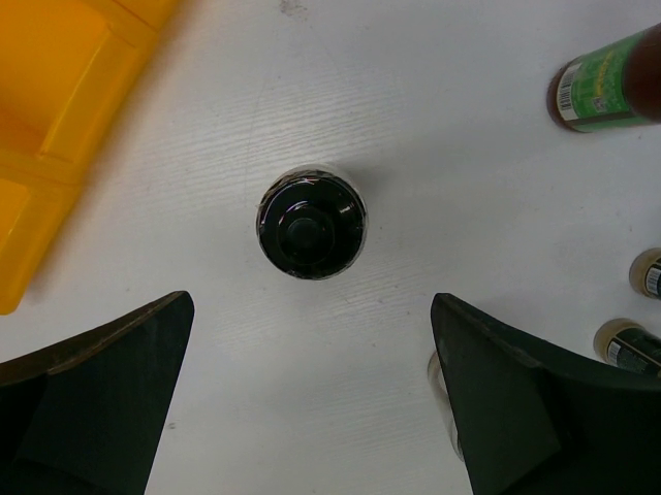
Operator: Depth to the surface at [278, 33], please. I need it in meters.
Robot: 0.282 meters
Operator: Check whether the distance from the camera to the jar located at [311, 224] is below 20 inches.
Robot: yes
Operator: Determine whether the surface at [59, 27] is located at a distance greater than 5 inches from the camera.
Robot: yes
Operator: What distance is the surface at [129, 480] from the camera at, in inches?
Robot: 4.1 inches
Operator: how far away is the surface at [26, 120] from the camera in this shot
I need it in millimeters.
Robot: 296 millimeters
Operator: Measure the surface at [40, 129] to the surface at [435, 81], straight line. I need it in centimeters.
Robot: 29.2 centimeters
